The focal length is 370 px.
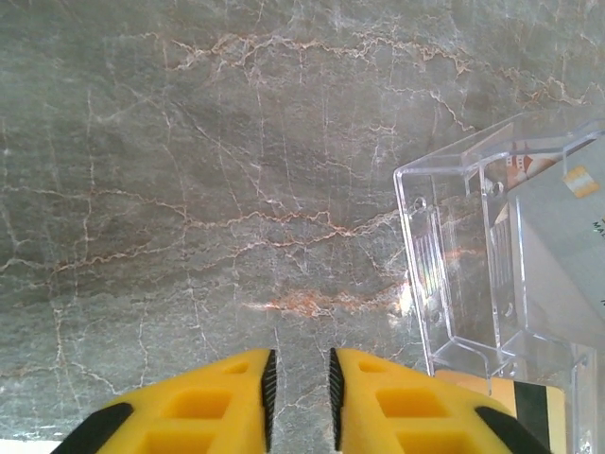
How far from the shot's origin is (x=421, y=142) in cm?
16.6

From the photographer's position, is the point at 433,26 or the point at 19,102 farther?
the point at 433,26

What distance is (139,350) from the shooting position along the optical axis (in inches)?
4.53

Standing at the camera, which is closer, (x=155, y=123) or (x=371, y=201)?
(x=155, y=123)

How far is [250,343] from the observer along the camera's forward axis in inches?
5.33

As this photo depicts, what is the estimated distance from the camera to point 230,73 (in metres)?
0.12

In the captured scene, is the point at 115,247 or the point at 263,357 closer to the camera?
the point at 263,357

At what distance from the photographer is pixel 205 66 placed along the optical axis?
113mm

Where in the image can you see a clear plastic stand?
(473, 246)

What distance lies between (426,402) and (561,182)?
0.13m

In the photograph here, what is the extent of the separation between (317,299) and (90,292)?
0.264ft

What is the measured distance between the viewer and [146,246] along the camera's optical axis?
0.366 ft

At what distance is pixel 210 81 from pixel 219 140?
1.8 centimetres

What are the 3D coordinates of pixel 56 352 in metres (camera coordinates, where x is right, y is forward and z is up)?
(-0.068, 0.103, -0.035)

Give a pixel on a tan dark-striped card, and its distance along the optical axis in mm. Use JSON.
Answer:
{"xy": [553, 416], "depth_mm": 165}

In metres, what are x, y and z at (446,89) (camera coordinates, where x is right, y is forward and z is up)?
(0.068, 0.170, 0.064)

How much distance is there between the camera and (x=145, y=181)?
109 millimetres

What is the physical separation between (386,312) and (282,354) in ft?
0.18

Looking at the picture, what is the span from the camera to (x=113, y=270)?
0.354 feet
